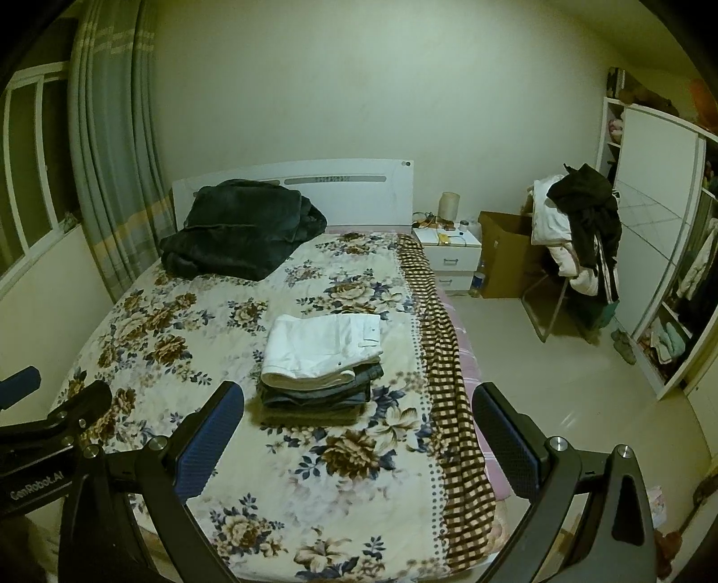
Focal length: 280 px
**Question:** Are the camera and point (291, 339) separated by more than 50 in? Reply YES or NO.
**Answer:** NO

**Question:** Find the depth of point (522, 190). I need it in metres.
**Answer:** Around 1.894 m.

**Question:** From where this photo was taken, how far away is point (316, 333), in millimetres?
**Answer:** Its depth is about 804 mm.

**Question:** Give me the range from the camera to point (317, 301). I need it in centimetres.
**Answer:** That's 128.5 cm.

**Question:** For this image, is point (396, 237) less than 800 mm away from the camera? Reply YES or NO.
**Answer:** NO

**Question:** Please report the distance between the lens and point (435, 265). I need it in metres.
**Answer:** The camera is 2.015 m from point (435, 265).

